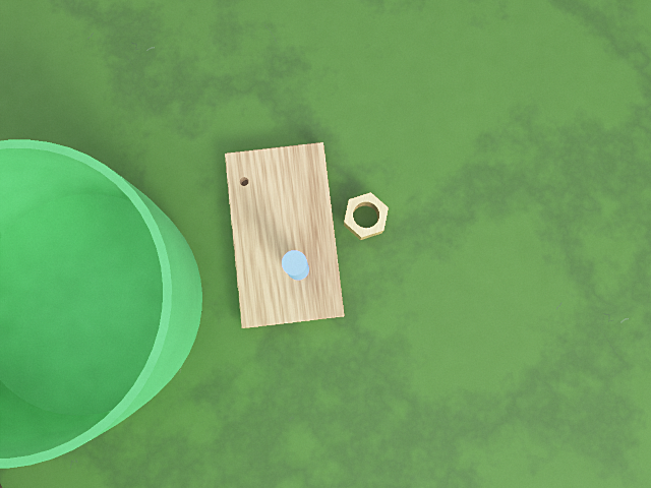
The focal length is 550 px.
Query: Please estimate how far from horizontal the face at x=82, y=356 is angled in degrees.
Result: 0
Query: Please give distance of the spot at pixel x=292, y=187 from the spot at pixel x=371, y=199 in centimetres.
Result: 5.1
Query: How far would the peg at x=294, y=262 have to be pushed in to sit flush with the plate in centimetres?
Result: 4.3
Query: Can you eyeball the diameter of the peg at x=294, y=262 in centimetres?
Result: 1.4
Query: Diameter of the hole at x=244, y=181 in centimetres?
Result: 0.6
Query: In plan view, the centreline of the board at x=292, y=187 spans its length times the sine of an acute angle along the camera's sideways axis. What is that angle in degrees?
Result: 7
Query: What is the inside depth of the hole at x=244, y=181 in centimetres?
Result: 0.8
